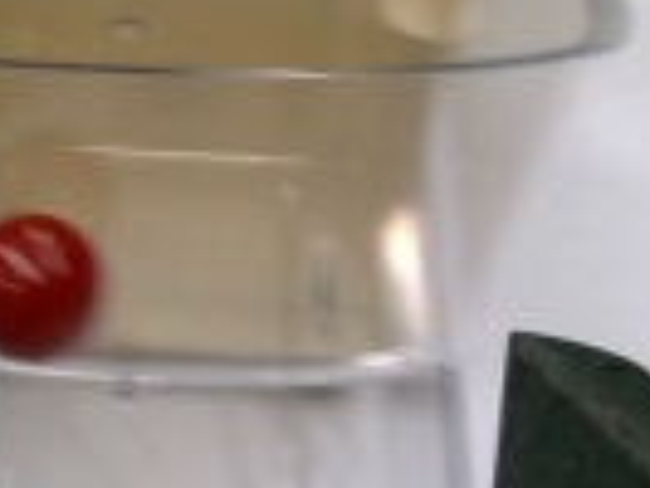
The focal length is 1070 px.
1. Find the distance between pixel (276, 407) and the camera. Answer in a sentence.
From the viewpoint of this photo, pixel (276, 407) is 26.9 centimeters away.
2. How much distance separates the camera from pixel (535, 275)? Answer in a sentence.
The distance from the camera to pixel (535, 275) is 32.6 centimeters.
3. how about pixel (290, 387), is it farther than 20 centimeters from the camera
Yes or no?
Yes
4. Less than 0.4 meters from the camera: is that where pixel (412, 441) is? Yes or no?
Yes
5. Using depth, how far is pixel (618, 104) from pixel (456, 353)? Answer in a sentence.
distance from pixel (618, 104) to pixel (456, 353) is roughly 15.8 centimeters
